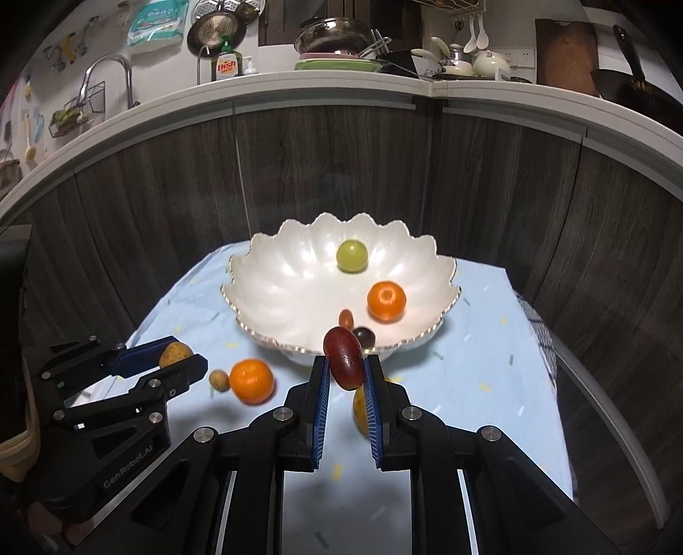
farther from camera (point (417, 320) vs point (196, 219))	Point (196, 219)
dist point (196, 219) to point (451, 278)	494 millimeters
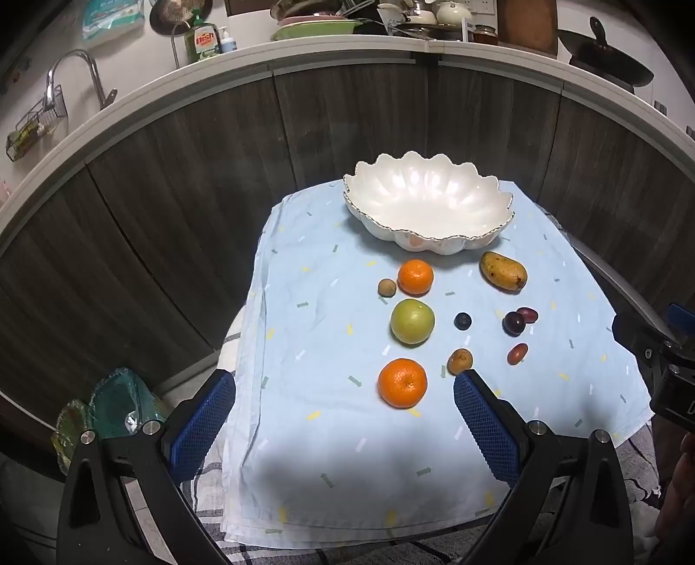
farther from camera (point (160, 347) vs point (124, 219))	Point (160, 347)
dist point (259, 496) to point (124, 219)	518 millimeters
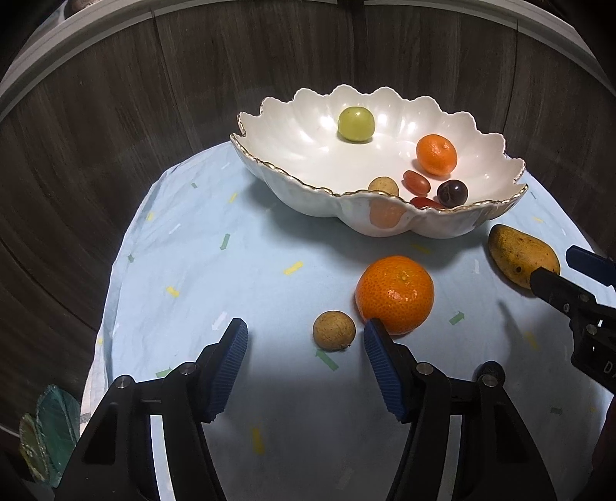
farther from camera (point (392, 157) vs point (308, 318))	Point (392, 157)
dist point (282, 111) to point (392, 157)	140 millimeters
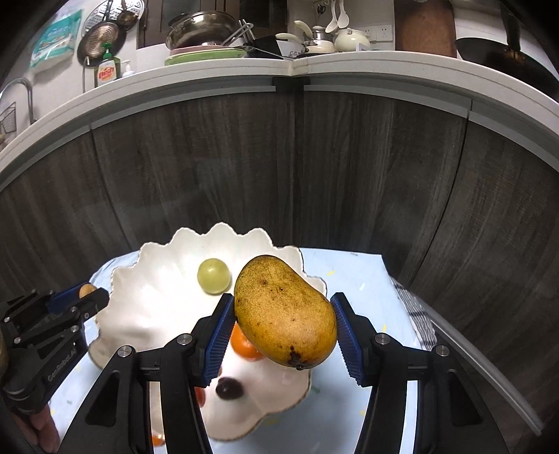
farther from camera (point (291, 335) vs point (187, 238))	Point (187, 238)
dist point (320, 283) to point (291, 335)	137 millimeters
